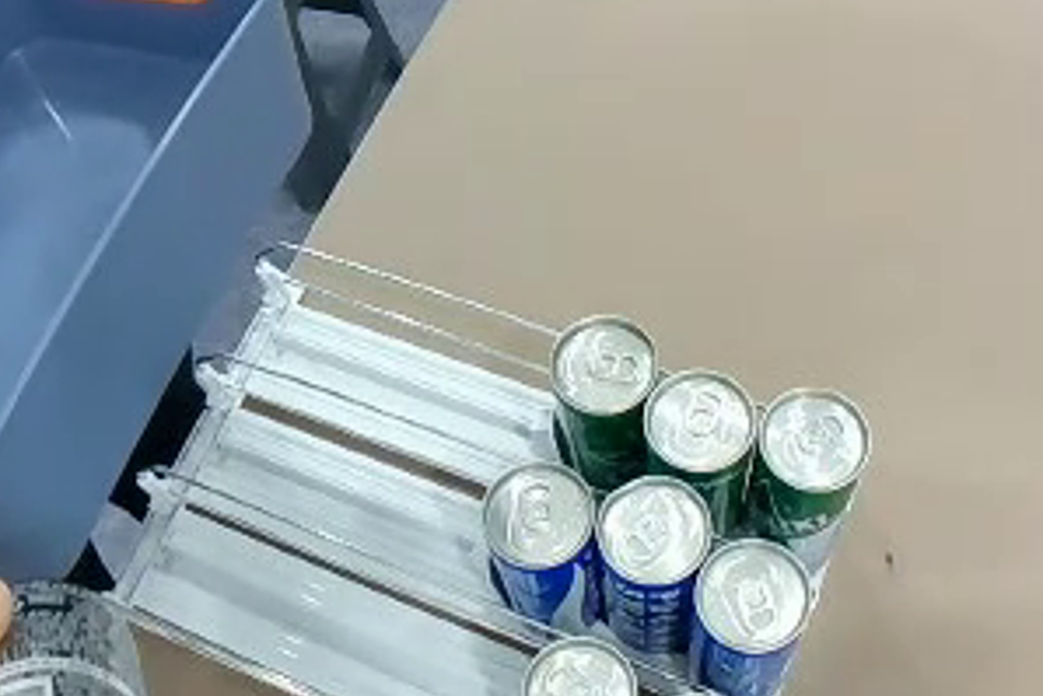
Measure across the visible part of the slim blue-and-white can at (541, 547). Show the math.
Physical size ~ 4.7 cm
Endpoints: (489, 550), (594, 545)
Apparent size = sqrt((594 - 489)**2 + (550 - 545)**2) = 105 px
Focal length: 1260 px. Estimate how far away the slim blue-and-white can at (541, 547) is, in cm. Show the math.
Distance = focal length * physical size / apparent size = 1260 * 4.7 / 105 = 56.4 cm
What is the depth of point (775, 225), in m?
0.765
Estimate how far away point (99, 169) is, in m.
0.570
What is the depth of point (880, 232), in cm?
75.9
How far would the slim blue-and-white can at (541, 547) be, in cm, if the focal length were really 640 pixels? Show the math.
Distance = focal length * physical size / apparent size = 640 * 4.7 / 105 = 28.6 cm
